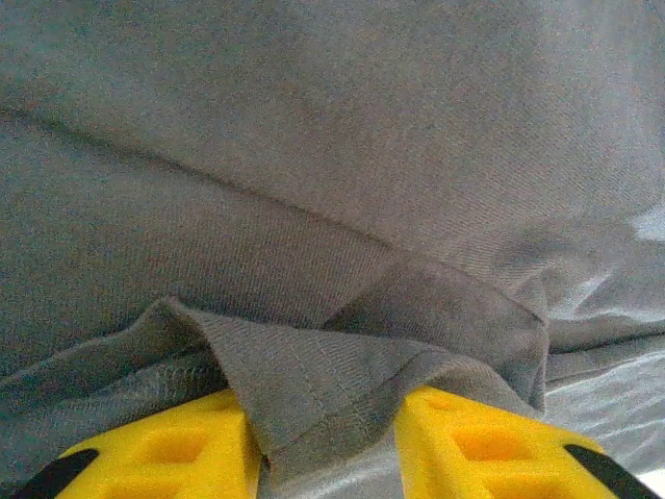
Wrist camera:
How far apart, point to point, are the hem near (311, 390) and the spot at pixel (69, 417)? I need it in centimeters.
4.5 cm.
Where along the depth axis is the spot at pixel (34, 335), counting from the camera? I need it in centimeters.
7.5 cm.
camera to the hem near (311, 390) distance pls
I need it in centimeters.
8.1 cm.
what depth is the spot at pixel (241, 32) at
I need it in centimeters.
7.1 cm.
